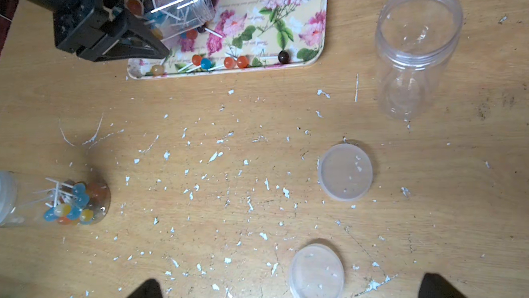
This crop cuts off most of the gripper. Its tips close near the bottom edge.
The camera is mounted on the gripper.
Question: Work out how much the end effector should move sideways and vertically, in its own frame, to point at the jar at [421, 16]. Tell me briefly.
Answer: You'd move 3.5 inches right and 3.0 inches up.

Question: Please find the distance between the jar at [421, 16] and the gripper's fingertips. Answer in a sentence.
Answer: Measured from the fingertips, the jar at [421, 16] is 7.0 inches away.

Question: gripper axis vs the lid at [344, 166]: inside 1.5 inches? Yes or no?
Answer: No

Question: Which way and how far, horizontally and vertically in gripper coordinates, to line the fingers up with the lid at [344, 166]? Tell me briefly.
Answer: The gripper should go 2.2 inches right and 2.3 inches down.

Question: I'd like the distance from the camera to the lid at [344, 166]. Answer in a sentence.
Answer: The distance from the camera to the lid at [344, 166] is 10.8 inches.

